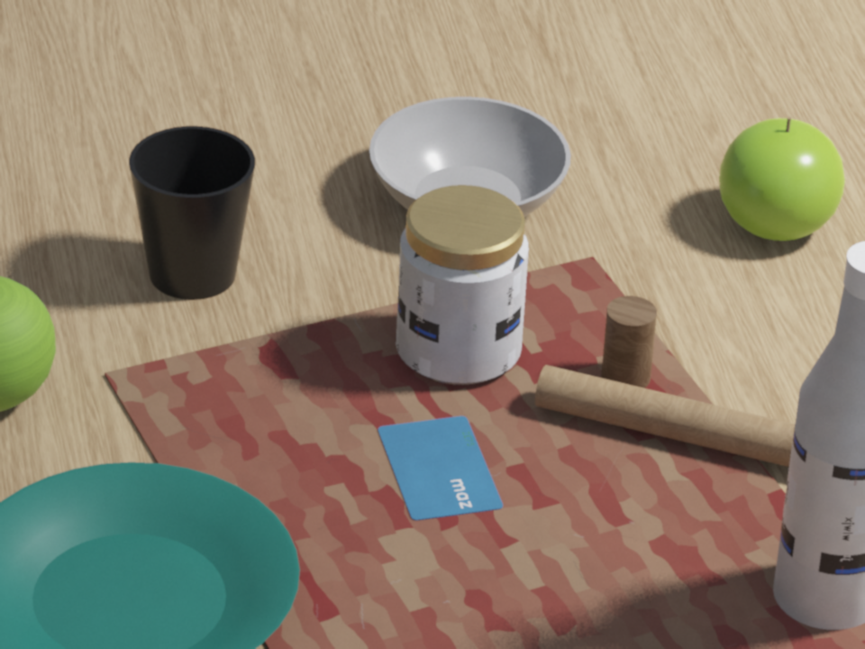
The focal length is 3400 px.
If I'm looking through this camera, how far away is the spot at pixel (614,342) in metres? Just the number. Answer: 2.01
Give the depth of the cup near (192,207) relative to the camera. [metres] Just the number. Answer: 2.04
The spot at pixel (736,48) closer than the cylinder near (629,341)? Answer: No
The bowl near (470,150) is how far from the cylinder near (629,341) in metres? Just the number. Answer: 0.26
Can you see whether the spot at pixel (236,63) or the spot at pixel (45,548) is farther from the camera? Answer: spot at pixel (236,63)
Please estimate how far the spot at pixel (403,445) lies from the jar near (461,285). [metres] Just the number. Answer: 0.10
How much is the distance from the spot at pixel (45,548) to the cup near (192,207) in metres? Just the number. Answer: 0.26
